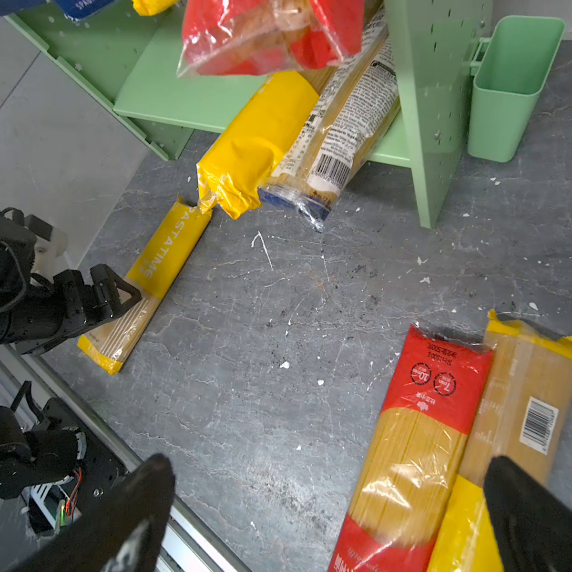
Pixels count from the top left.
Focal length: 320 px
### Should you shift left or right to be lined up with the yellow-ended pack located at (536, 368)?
right

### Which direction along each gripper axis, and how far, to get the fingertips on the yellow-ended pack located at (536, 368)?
18.3 centimeters right; 10.4 centimeters down; 16.9 centimeters forward

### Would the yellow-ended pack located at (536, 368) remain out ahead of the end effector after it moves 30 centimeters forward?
no

